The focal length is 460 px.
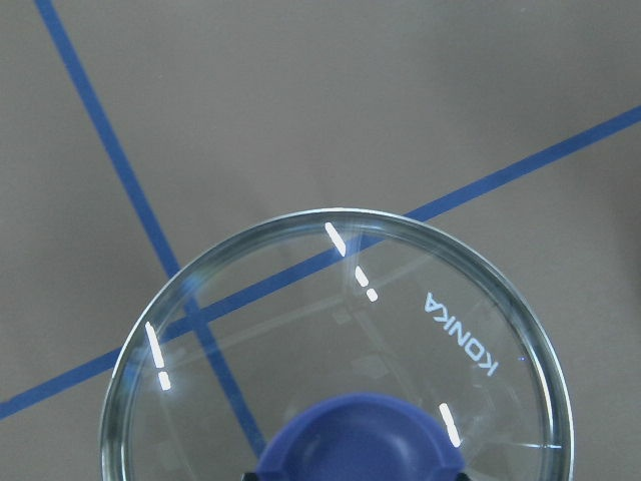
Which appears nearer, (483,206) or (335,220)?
(335,220)

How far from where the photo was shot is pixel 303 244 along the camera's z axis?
1.009ft

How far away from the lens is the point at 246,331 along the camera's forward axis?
0.30m

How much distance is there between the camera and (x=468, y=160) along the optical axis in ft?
1.03

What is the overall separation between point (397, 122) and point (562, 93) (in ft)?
0.38

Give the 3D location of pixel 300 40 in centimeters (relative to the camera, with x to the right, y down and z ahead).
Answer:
(-1.3, -13.4, 30.8)

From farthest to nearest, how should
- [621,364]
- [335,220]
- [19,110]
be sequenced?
[621,364] > [19,110] > [335,220]

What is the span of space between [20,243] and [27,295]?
0.112ft

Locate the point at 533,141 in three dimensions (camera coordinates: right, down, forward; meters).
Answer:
(0.145, -0.068, 0.316)

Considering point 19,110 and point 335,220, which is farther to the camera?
point 19,110

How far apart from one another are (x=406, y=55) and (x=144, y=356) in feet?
0.81

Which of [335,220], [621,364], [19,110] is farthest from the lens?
[621,364]

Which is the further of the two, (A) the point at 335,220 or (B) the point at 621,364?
(B) the point at 621,364

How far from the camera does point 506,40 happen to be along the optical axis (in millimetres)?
314

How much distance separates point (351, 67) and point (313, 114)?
0.04 m

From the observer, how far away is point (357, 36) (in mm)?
310

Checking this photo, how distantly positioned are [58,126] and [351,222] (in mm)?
212

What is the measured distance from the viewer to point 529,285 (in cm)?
31.7

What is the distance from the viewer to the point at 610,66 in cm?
31.8

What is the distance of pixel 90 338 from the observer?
0.997ft

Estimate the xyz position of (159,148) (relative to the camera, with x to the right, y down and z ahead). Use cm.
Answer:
(-10.5, -6.1, 30.4)

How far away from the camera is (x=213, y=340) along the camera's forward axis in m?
0.30

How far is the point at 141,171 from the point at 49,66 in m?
0.09
